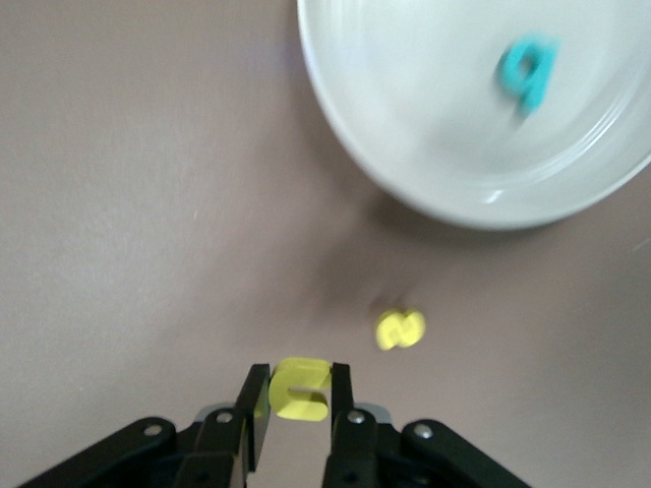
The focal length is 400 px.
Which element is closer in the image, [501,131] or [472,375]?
[501,131]

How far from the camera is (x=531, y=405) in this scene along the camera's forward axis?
0.800 feet

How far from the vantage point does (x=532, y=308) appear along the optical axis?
0.229 m

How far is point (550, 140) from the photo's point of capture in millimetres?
203

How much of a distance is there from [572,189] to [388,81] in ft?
0.356

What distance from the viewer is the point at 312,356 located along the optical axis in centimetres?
22.2

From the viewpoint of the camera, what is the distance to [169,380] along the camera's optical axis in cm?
21.7

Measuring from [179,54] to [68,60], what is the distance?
5.0 cm

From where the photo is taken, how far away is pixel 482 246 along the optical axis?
0.218 m

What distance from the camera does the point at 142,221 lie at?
0.197 m

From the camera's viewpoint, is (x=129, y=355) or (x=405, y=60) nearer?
(x=405, y=60)

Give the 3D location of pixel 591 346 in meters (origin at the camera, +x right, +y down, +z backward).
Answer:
(0.161, 0.062, -0.239)

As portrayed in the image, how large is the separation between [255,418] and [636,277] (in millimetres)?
233

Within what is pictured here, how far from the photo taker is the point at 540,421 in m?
0.247

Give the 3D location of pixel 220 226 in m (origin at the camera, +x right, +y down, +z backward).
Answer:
(-0.055, -0.010, -0.202)

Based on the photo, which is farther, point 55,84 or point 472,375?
point 472,375

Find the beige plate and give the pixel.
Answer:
[407, 121]

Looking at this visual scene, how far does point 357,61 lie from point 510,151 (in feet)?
0.297
